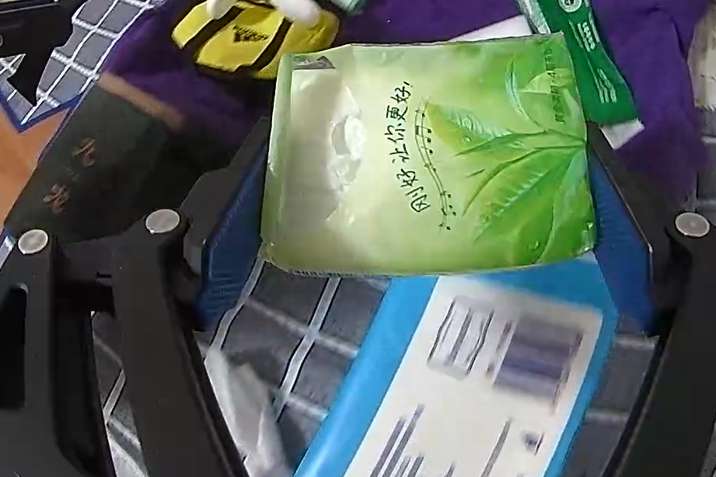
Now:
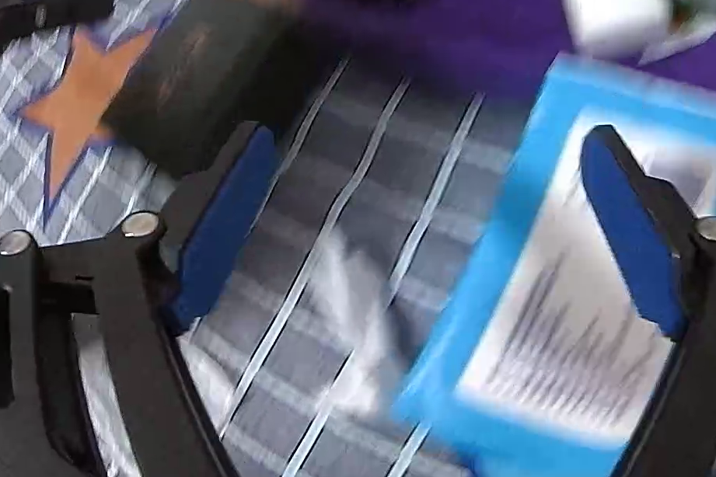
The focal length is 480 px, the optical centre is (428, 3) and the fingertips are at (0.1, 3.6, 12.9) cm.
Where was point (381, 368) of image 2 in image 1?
[270, 476]
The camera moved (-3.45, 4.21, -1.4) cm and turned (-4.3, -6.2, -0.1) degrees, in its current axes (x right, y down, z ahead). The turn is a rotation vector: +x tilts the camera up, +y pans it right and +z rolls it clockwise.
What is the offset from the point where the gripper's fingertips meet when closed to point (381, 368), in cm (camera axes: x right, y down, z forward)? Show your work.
Same point in image 1: (270, 476)
Lens distortion: too large to triangulate
Depth by eye: about 15.5 cm
Right of the camera: about -1.9 cm
Down from the camera: about 15.1 cm
From the fingertips = (right, down, depth) - fingertips = (-1.9, 15.1, 15.5) - (0.1, 3.6, 12.9) = (-2.0, 11.5, 2.6) cm
Between the fingers? no
